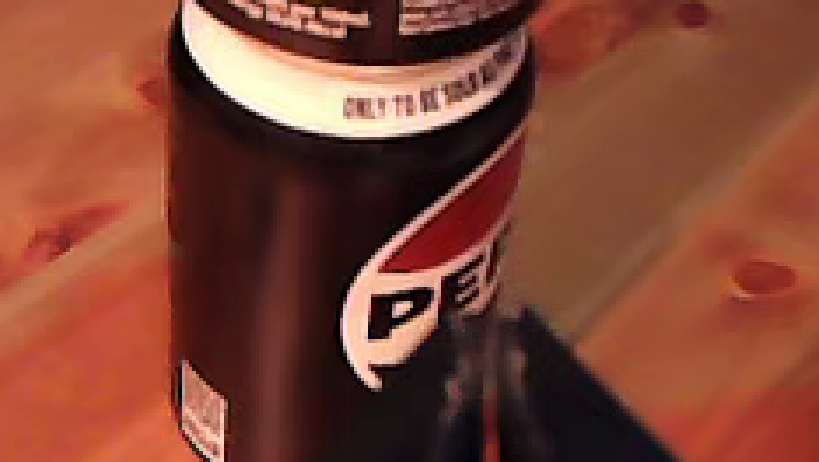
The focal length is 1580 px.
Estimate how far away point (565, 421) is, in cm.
9.2
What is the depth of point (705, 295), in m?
0.373
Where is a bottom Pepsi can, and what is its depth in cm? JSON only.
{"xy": [344, 197], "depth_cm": 25.6}
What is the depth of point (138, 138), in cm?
39.5
